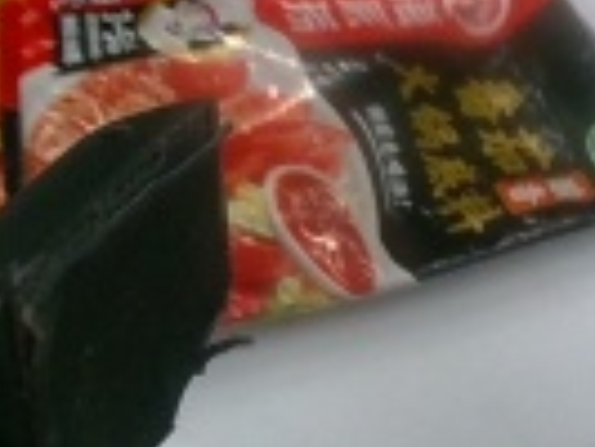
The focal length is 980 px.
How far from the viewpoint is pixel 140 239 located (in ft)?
0.242

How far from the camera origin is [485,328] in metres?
0.305

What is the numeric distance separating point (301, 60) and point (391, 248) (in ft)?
0.269

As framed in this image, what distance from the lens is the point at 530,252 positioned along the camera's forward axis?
1.049 feet

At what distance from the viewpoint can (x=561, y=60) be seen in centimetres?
33.8

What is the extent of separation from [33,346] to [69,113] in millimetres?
276

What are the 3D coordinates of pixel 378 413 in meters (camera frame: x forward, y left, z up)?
(0.293, -0.025, -0.055)

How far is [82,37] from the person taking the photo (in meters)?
0.345

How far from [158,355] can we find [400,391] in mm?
223

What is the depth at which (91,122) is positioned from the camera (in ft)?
1.080

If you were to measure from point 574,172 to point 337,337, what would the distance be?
0.093m

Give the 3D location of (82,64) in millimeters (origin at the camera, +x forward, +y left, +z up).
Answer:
(339, 68, 53)

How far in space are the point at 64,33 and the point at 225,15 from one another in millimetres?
53

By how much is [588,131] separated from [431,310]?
0.081 meters

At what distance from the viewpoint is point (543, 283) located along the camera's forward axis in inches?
12.30

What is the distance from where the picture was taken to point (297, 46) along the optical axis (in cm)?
34.3

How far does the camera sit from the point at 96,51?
341 mm

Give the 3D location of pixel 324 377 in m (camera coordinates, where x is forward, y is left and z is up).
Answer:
(0.302, -0.010, -0.046)
